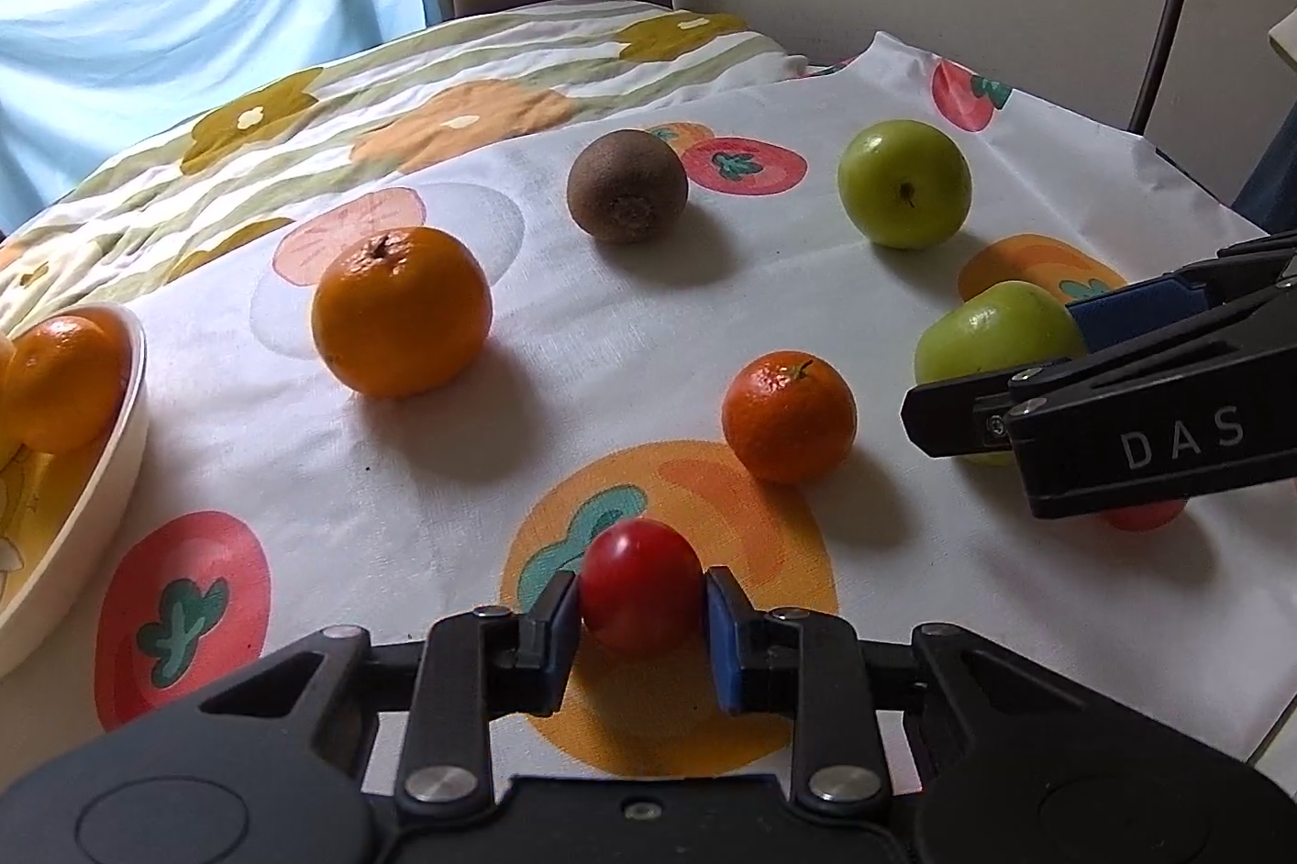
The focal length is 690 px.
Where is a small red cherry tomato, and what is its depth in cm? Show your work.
Location: (641, 581)
Edge pixels: (641, 517), (641, 657)
Apparent size = 657 - 517 = 140 px
Real size ≈ 3.0 cm
Depth = focal length · real size / apparent size = 690 · 3.0 / 140 = 14.8 cm
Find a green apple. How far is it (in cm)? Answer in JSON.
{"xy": [901, 175], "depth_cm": 23.0}
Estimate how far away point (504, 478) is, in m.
0.199
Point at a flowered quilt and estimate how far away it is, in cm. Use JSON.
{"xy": [243, 171], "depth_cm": 79.9}
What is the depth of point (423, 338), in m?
0.206
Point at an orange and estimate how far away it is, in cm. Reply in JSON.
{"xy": [402, 307], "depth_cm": 20.0}
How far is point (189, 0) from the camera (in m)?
0.996
